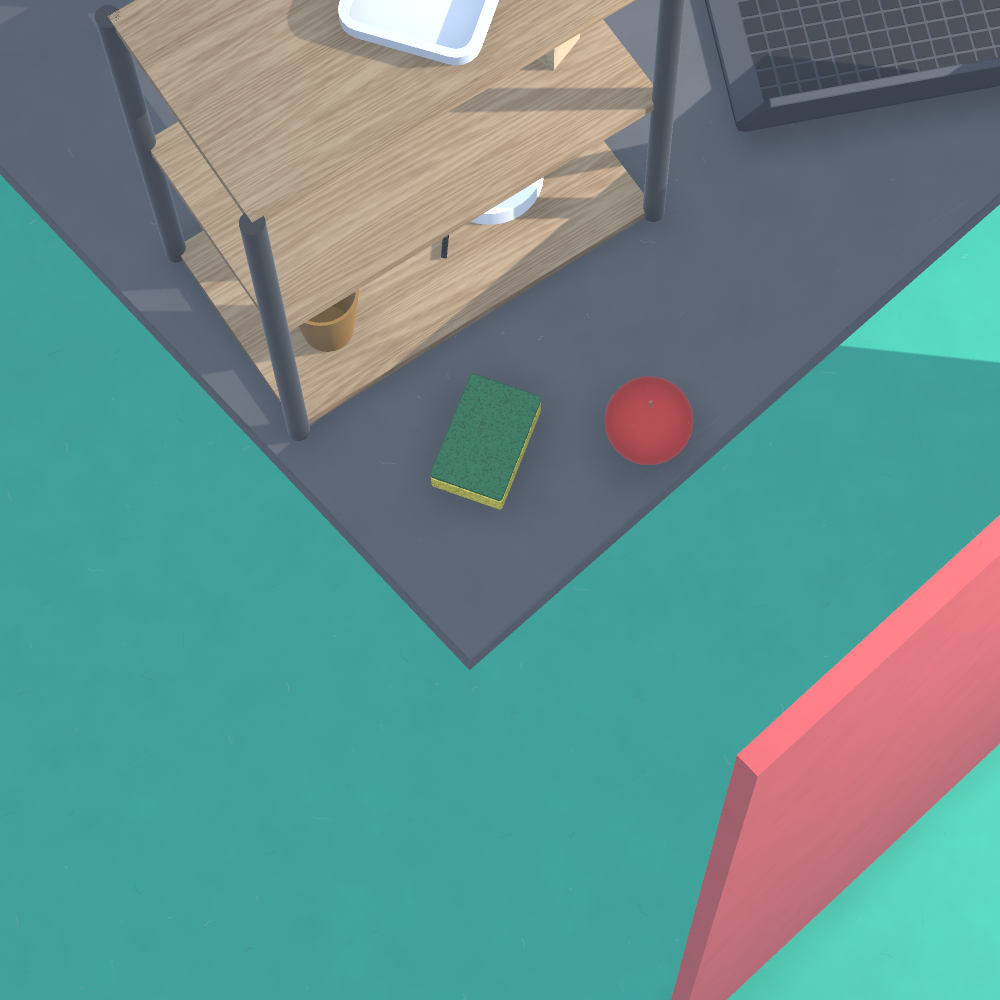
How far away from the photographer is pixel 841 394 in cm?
325.5

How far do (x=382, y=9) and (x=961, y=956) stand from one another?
135.9cm

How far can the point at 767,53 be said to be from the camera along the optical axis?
2649mm

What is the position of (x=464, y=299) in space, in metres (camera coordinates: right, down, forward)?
(-0.033, -0.184, 2.570)

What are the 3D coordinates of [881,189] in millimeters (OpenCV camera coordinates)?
(356, -290, 2614)

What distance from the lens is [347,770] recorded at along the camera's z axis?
3.113m

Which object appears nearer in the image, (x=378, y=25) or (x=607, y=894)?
(x=378, y=25)

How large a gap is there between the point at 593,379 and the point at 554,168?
0.806 feet

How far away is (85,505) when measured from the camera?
322.1 centimetres

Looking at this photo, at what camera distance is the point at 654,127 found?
2431 millimetres

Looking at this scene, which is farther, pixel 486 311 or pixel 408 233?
pixel 486 311

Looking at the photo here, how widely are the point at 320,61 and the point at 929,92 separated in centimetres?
67.8

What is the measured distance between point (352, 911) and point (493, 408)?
778 millimetres

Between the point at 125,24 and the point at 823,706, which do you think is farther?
the point at 125,24

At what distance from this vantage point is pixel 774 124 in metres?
2.626

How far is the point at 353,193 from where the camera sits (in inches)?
93.30

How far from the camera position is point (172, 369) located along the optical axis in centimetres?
327.7
